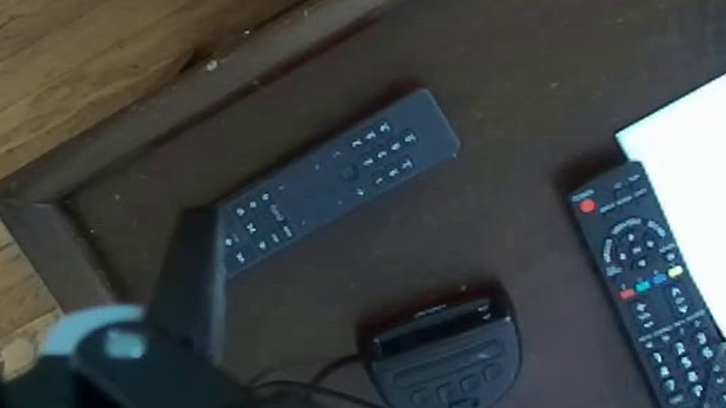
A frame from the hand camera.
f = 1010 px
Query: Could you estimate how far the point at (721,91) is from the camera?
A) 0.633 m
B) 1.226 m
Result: A) 0.633 m
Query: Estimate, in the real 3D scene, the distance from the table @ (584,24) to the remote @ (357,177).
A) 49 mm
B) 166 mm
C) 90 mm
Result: B) 166 mm
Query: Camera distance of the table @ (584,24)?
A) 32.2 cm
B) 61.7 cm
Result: B) 61.7 cm
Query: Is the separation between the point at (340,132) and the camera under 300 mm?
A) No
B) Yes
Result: A) No
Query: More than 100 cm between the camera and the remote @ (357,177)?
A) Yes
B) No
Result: B) No
